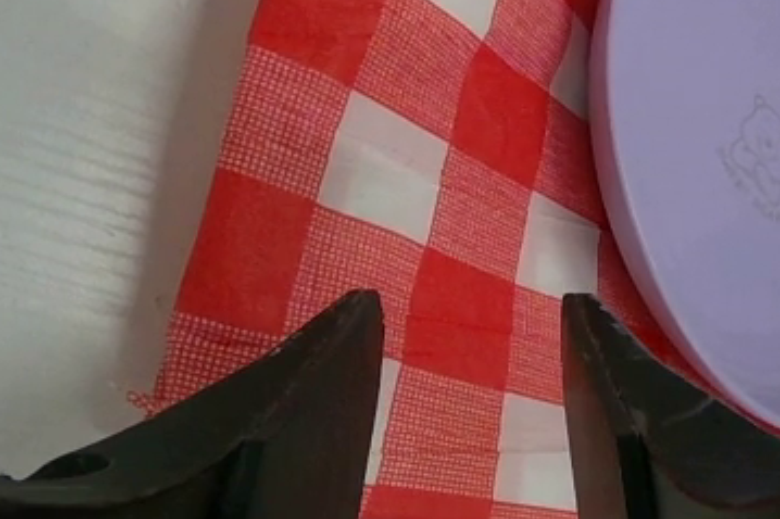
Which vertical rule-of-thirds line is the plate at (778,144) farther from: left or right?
left

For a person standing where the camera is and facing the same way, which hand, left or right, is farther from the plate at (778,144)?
left

